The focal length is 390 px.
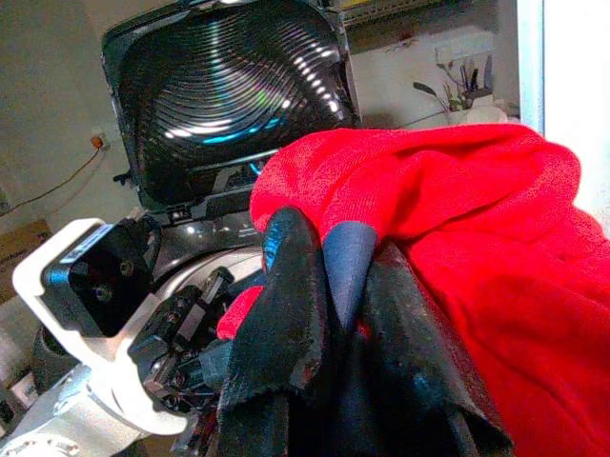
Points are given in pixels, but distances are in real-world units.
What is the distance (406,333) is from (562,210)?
70 millimetres

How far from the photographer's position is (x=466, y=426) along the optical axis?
0.175 ft

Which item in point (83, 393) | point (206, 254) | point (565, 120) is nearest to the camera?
point (83, 393)

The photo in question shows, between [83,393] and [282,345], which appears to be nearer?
[282,345]

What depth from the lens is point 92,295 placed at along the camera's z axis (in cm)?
15.5

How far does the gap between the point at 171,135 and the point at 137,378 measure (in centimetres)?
63.0

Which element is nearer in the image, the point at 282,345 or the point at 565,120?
the point at 282,345

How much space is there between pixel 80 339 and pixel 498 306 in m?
0.162

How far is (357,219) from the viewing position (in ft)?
0.258

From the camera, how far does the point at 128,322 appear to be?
0.173 meters

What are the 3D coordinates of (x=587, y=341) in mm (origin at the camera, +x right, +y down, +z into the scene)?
(62, 26, 80)

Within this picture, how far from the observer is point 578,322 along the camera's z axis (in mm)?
82

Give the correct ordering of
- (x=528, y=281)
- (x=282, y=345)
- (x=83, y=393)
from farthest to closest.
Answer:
(x=83, y=393) > (x=528, y=281) > (x=282, y=345)

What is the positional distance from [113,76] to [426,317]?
2.539 ft

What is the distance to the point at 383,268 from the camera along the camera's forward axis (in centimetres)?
7.4

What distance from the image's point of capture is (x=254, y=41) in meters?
0.675

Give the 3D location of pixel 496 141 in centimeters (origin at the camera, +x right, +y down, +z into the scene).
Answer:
(5.3, -2.1, 10.3)

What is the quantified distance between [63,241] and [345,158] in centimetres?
14.2

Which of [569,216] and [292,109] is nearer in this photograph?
[569,216]

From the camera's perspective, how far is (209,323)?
19.3 centimetres

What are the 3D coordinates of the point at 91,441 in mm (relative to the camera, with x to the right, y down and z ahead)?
(-114, 121, 204)

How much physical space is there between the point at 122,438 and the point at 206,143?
59.7 centimetres

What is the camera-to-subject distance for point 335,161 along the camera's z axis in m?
0.091
